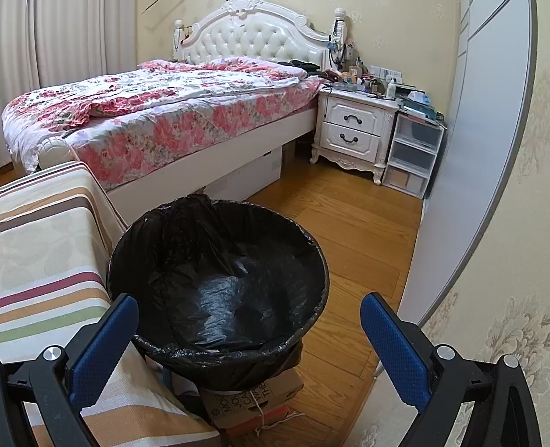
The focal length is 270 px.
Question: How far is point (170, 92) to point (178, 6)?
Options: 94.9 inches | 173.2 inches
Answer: 94.9 inches

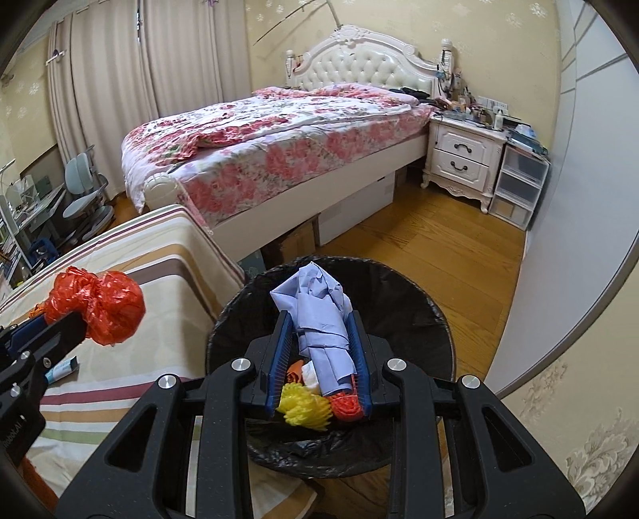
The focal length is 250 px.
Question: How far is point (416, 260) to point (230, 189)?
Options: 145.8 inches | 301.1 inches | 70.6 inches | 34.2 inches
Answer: 34.2 inches

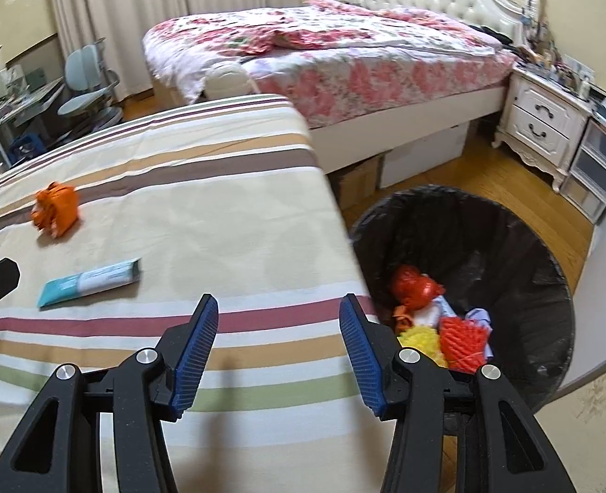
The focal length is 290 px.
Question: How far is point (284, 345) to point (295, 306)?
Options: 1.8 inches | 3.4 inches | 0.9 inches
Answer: 0.9 inches

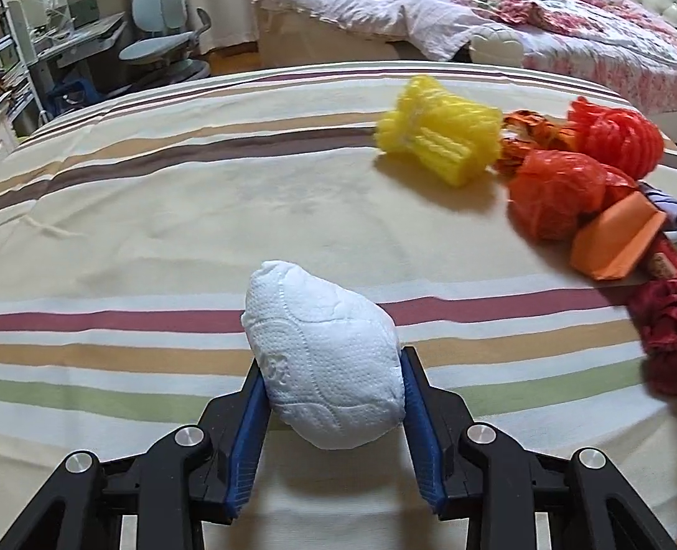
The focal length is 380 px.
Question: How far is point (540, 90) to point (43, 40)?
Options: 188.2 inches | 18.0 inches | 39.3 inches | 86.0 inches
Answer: 86.0 inches

